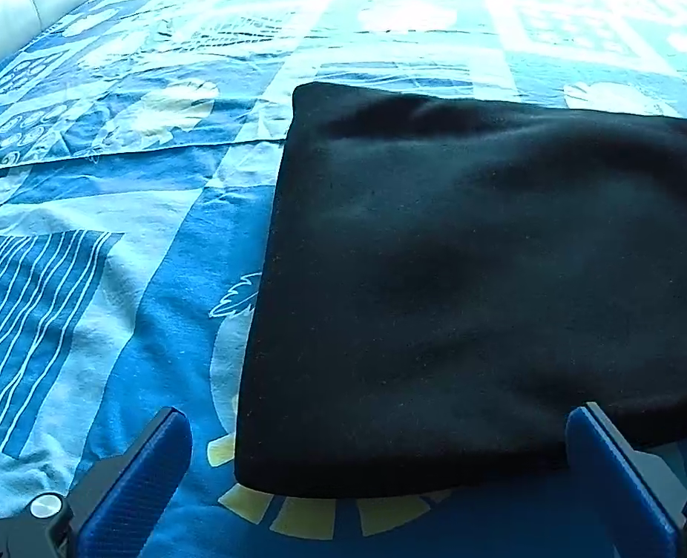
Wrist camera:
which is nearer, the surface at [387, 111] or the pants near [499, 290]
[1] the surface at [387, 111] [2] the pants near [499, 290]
[2]
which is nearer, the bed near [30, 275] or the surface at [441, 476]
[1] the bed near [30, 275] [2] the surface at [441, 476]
[2]
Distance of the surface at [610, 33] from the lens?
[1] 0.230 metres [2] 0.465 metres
[2]
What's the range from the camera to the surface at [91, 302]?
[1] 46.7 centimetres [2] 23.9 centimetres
[2]
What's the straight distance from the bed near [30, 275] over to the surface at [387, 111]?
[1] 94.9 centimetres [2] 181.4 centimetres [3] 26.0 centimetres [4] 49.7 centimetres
[3]
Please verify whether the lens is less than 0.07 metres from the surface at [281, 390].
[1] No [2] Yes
[1]
